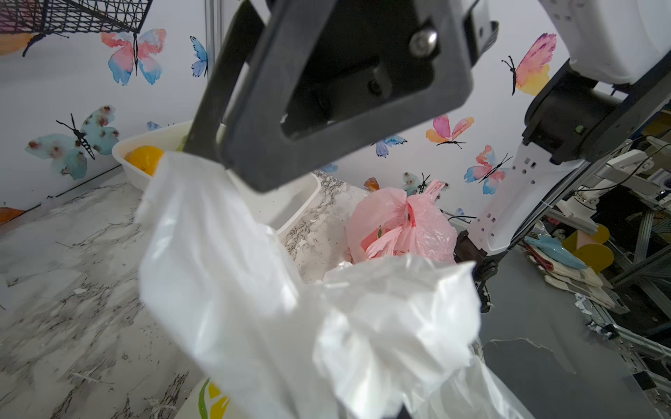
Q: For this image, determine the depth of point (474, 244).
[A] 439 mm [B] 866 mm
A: A
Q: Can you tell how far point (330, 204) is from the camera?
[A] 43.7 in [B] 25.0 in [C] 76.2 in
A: B
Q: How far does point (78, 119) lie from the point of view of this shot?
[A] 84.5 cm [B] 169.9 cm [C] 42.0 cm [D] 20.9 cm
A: C
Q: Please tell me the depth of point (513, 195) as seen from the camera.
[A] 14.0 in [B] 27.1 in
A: A
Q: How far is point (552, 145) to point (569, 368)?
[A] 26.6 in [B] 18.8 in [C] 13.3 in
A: B
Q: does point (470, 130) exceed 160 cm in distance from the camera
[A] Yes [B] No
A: B
